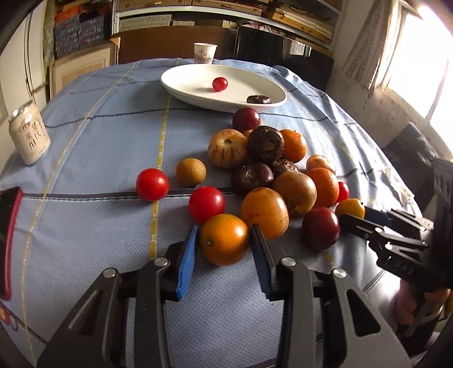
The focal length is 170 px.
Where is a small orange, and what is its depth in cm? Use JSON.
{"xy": [224, 239], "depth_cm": 10.3}
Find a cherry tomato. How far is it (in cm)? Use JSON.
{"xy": [220, 84], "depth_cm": 30.0}
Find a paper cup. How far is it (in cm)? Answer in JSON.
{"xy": [205, 53], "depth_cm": 40.8}
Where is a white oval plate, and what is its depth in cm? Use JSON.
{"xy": [184, 82], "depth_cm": 32.3}
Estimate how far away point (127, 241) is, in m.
0.126
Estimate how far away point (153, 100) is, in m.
0.275
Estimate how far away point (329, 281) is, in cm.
6.1
